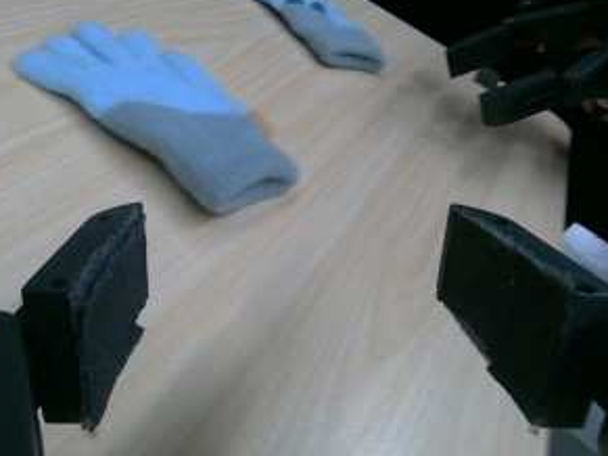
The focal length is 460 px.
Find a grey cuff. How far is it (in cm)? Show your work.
Location: (341, 44)
Opposite edges: (287, 22), (384, 63)
Apparent size = sqrt((384 - 287)^2 + (63 - 22)^2) = 105 px
Real size ≈ 7.5 cm
Depth = focal length * real size / apparent size = 460 * 7.5 / 105 = 32.9 cm
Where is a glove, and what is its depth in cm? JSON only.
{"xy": [143, 86], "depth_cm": 20.7}
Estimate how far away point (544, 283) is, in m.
0.071
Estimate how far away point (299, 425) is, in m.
0.139
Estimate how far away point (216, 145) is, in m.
0.181
